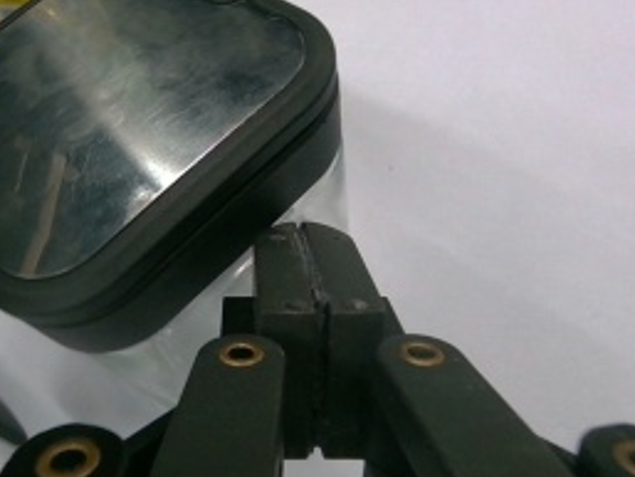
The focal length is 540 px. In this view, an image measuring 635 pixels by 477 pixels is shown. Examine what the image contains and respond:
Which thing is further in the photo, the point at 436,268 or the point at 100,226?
the point at 436,268

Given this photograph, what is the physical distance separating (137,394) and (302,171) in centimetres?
9.3

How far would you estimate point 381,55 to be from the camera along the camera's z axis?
21.4cm

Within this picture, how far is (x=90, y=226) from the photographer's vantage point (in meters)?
0.088

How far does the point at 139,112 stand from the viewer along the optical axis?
0.099 m

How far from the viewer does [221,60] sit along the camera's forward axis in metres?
0.103

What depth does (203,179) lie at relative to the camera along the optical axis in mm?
91

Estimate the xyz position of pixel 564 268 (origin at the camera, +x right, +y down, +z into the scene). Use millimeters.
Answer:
(70, 9, 162)

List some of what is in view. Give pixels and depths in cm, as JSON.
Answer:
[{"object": "lid", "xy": [114, 119], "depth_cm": 9.8}]

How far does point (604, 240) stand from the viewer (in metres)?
0.165

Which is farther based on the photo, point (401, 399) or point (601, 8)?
point (601, 8)

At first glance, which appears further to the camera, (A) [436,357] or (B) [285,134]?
(B) [285,134]

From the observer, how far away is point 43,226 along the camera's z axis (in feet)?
0.290

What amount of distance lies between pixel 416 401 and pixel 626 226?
5.23 inches

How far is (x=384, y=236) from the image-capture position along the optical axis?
17.4 centimetres

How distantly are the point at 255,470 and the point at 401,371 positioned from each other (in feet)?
0.080

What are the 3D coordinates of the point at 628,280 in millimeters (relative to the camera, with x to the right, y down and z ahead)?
(85, 12, 159)
